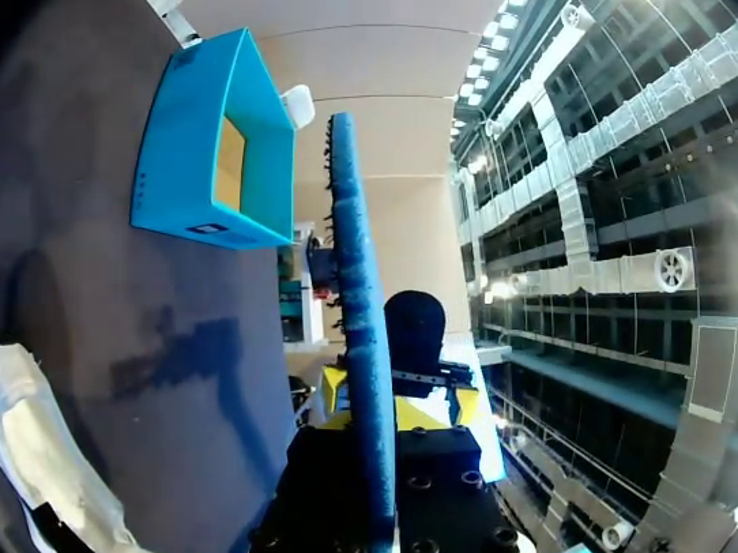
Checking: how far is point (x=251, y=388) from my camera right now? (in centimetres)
62.5 cm
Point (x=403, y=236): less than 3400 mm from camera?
Yes
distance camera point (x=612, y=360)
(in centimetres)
387.7 cm
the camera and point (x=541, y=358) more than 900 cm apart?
No
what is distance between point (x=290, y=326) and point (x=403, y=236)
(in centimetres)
127.6 cm
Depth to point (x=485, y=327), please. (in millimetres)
7680 mm
